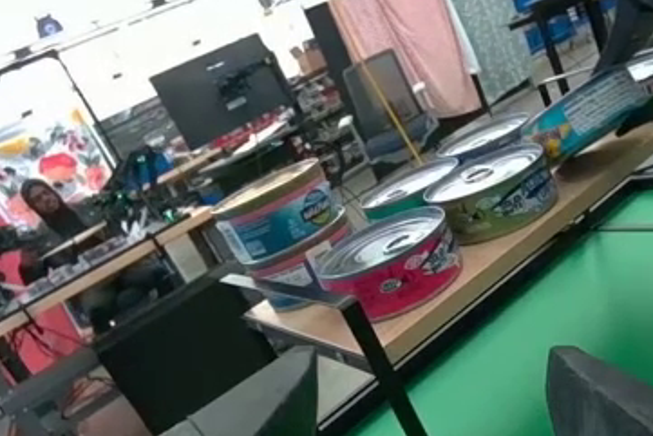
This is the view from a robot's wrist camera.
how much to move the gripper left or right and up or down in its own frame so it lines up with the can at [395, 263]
left 0.1 inches; down 2.0 inches
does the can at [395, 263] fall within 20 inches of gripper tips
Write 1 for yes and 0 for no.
1
